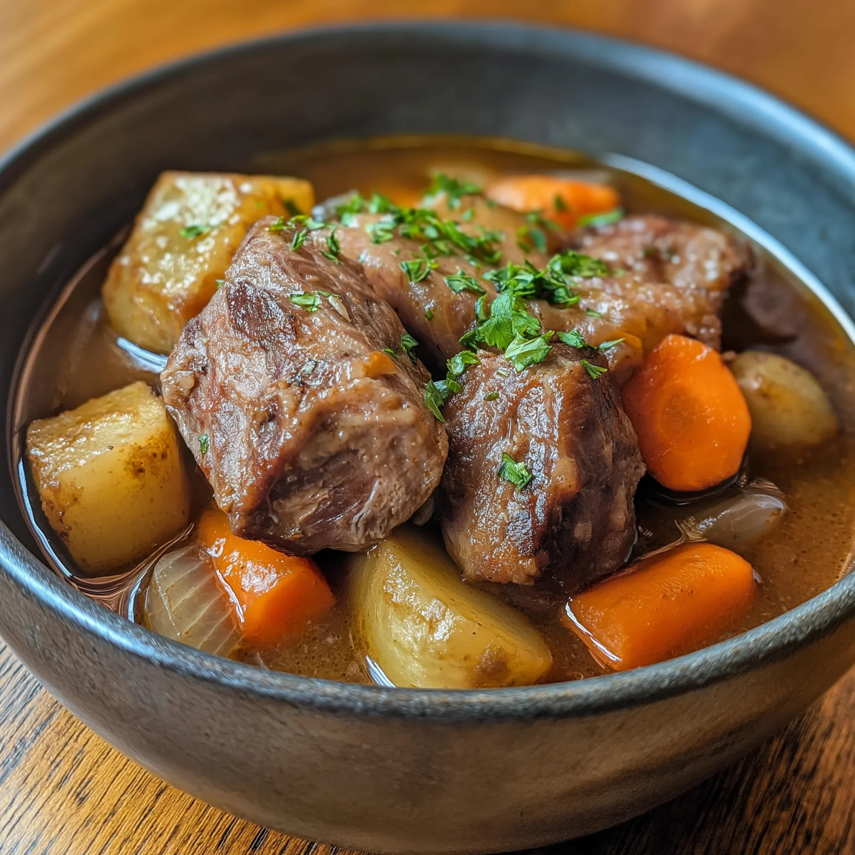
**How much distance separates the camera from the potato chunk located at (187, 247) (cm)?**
28.6 centimetres

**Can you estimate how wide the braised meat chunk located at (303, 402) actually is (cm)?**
3.9 centimetres

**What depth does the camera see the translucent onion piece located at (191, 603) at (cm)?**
24.5 centimetres

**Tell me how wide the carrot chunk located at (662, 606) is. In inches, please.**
0.7 inches

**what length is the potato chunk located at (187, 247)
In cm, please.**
4.3 centimetres

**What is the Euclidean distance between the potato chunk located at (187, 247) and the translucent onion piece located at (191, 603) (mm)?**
79 millimetres

